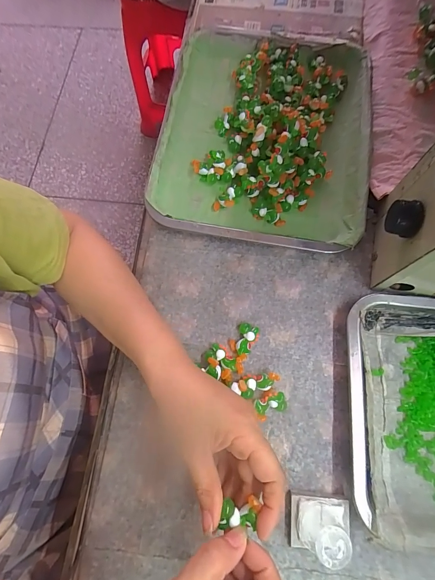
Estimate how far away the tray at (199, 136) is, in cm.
37.8
